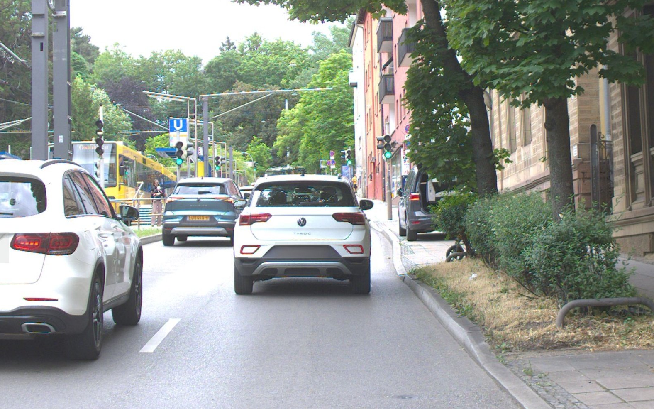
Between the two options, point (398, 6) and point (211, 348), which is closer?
point (211, 348)

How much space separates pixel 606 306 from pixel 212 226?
1996cm

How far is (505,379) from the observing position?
35.0ft

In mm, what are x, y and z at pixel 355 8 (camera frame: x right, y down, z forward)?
(457, -3093, 22517)

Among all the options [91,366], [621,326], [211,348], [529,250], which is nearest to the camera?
[91,366]

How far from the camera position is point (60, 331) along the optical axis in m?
10.2

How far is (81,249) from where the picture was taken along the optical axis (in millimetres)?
10590

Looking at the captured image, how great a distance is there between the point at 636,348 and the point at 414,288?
25.8 ft

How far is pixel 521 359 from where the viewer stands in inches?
451

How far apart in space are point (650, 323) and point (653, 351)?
688 millimetres

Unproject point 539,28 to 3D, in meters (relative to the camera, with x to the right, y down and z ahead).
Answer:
(2.00, -1.65, 13.38)

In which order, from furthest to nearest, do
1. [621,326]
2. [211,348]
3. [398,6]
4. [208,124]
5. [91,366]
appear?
[208,124]
[398,6]
[211,348]
[621,326]
[91,366]

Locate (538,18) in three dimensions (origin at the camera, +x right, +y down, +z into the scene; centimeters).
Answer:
(171, -150, 1153)

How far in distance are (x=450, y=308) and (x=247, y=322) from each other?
2.20 metres

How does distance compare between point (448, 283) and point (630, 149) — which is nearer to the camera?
point (448, 283)

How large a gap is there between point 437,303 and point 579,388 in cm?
692

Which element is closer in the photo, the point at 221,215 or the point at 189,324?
the point at 189,324

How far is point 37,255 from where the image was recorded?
33.5 ft

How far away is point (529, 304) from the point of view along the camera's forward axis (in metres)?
14.0

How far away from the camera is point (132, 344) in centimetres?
1292

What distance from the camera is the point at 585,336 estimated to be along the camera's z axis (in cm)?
1166

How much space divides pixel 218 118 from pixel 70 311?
54.0 meters

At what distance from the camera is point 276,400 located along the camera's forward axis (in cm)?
983
